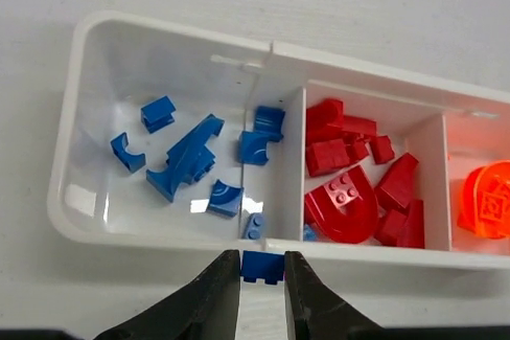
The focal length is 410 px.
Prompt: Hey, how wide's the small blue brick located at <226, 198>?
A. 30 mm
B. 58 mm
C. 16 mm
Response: C

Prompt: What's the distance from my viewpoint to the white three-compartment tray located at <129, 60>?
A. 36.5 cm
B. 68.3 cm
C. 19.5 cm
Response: C

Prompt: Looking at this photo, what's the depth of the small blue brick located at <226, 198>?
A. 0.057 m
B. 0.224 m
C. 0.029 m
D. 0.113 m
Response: B

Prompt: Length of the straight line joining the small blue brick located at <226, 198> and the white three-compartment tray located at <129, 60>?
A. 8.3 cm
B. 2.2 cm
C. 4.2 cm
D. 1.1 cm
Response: A

